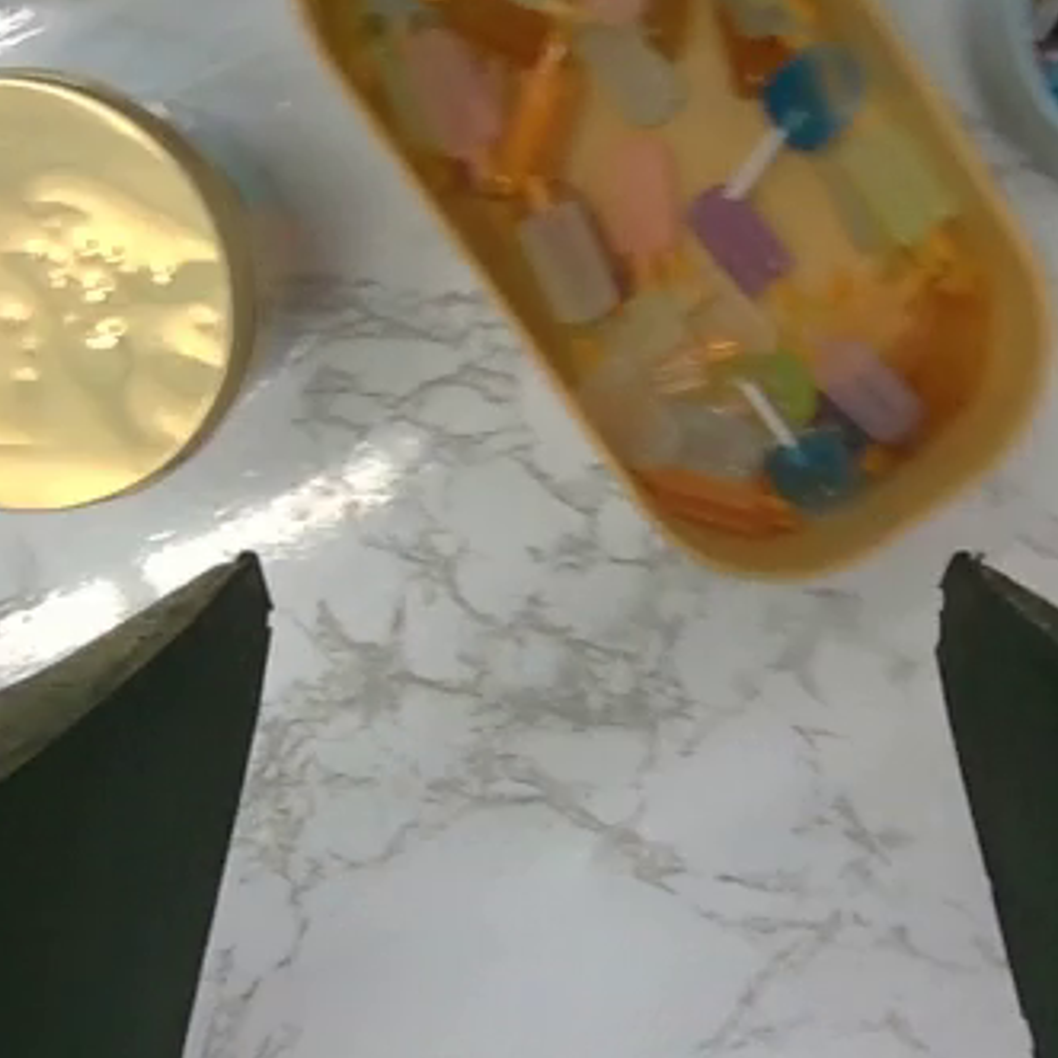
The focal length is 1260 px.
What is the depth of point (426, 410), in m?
0.31
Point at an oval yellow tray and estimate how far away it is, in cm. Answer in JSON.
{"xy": [960, 449], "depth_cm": 28.5}
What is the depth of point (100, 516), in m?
0.31
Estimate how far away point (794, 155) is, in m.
0.30
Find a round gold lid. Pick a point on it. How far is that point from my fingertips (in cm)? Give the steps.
Where the fingertips would meet: pixel (601, 597), depth ≈ 14.9 cm
Round gold lid: pixel (23, 276), depth ≈ 23.0 cm
Ahead = object depth - fingertip depth = 23.0 - 14.9 = 8.1 cm
Right of the fingertips ≈ -10.8 cm
Down from the fingertips ≈ -4.8 cm
Distance = √(ahead² + right² + down²) = √(8.1² + (-10.8)² + (-4.8)²) = 14.3 cm
